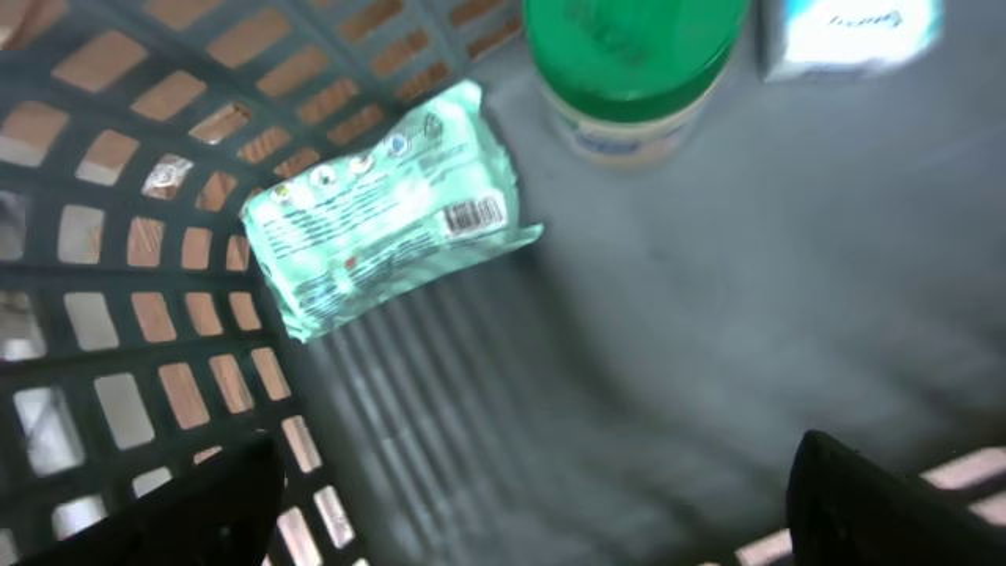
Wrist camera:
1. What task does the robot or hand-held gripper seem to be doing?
It seems to be picking items from, or placing them into, a plastic basket.
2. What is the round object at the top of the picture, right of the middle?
a container with a green lid
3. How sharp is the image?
somewhat blurry
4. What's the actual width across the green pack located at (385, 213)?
~6.4cm
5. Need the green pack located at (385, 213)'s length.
~12.1cm
